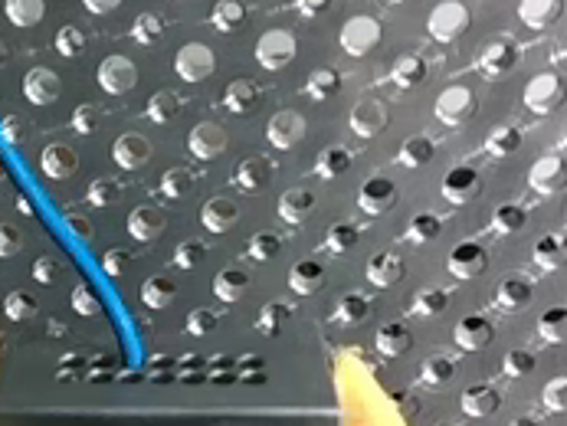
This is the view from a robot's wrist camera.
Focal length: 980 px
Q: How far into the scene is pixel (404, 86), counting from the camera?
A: 24.5 cm
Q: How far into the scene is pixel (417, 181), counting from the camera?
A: 25.3 cm
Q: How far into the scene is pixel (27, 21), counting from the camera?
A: 24.3 cm
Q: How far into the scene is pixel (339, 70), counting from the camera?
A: 24.5 cm
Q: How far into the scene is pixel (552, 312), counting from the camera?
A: 26.5 cm
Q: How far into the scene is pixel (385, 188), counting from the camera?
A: 25.8 cm
